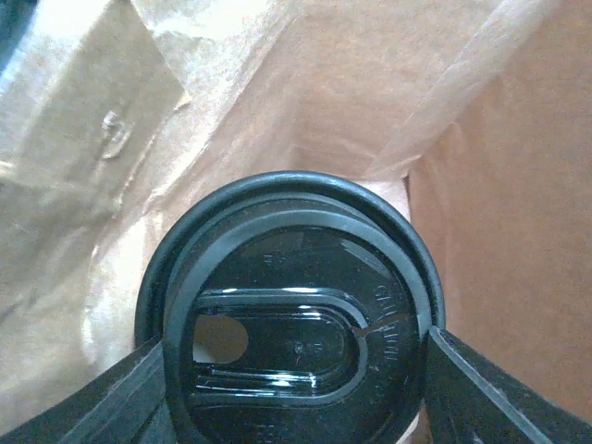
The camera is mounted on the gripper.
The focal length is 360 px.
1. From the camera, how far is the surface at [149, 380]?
7.1 cm.
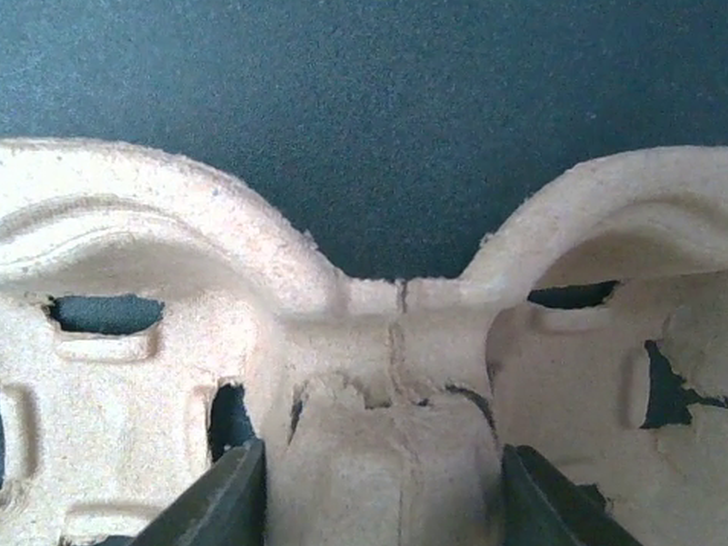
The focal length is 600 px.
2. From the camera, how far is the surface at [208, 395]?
11.9 cm.
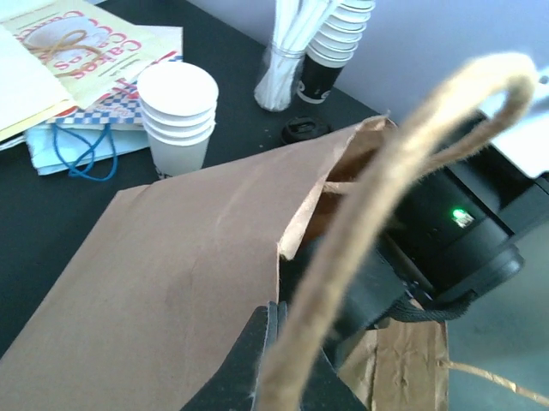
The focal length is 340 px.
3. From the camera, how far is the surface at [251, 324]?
7.9 cm.
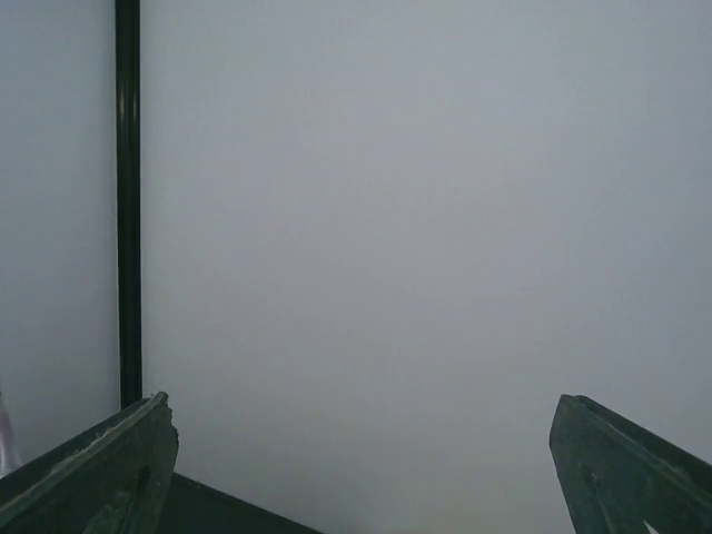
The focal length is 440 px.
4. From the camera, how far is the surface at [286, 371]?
74.1 cm.
